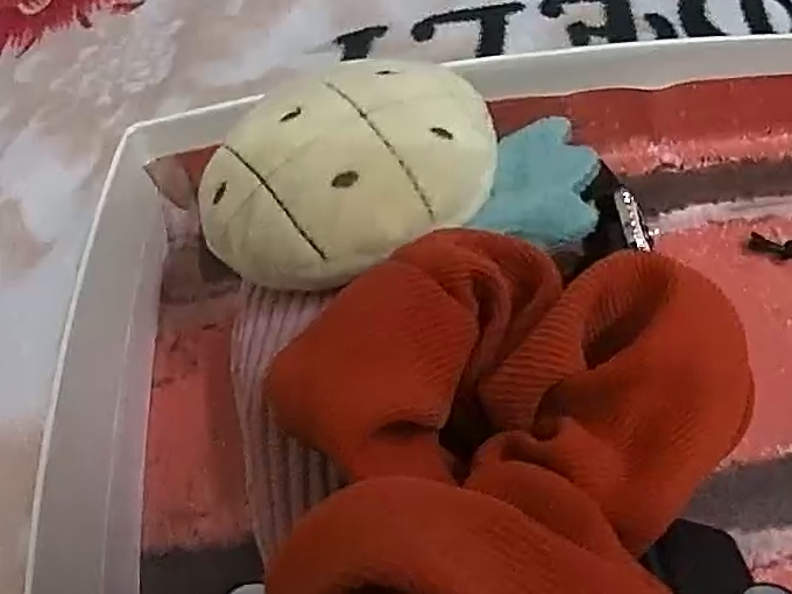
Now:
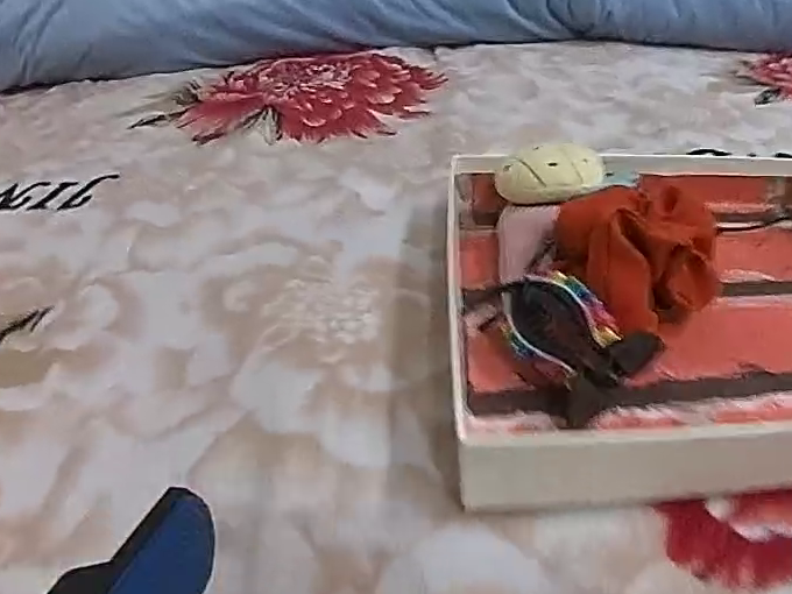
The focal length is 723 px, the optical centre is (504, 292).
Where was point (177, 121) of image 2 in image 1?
out of view
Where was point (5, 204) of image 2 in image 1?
out of view
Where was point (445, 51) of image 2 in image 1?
out of view
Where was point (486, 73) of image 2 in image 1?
out of view
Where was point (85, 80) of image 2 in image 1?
out of view
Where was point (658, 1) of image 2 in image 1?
out of view
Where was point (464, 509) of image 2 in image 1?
out of view
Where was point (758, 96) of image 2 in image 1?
out of view
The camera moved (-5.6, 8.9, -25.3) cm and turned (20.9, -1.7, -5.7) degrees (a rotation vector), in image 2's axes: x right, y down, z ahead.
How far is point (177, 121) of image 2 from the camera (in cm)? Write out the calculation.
Match in image 1: out of view, so can't triangulate
Estimated depth ≈ 59.8 cm
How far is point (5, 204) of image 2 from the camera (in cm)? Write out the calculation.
Match in image 1: out of view, so can't triangulate
Estimated depth ≈ 45.8 cm
